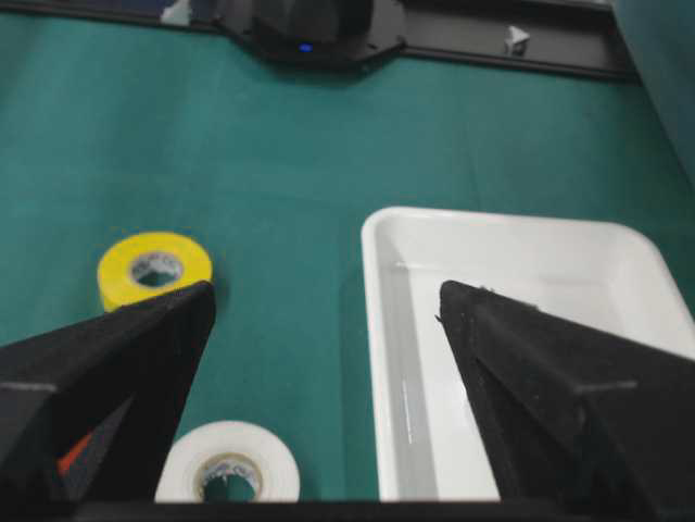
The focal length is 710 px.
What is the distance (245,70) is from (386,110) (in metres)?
0.141

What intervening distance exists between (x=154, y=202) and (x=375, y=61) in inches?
11.24

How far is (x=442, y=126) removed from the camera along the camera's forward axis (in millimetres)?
655

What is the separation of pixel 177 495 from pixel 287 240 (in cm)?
22.0

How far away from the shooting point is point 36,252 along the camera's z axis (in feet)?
1.580

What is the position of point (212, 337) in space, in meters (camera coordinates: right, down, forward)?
(-0.084, 0.043, 0.451)

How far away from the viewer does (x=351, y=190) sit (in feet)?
1.878

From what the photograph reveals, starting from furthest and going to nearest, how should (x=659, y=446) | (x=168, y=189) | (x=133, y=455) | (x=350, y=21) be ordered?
(x=350, y=21) > (x=168, y=189) > (x=133, y=455) > (x=659, y=446)

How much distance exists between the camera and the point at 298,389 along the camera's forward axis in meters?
0.432

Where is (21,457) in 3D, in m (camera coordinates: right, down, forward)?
(-0.036, 0.021, 0.079)

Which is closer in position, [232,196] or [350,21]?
[232,196]

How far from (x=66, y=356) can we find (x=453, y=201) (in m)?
0.502

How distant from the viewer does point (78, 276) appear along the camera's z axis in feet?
1.549

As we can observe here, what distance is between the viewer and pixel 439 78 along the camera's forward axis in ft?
2.340

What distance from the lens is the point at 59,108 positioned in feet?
1.961

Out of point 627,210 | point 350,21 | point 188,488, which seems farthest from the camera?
point 350,21

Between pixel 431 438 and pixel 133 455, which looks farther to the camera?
pixel 431 438

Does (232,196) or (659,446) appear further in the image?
(232,196)

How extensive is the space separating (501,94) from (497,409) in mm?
630

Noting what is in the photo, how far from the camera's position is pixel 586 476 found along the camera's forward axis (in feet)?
0.276

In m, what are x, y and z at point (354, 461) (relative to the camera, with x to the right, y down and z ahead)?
(0.006, 0.109, 0.403)

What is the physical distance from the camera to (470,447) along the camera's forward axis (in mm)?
420

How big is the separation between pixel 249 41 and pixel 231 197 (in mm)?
209
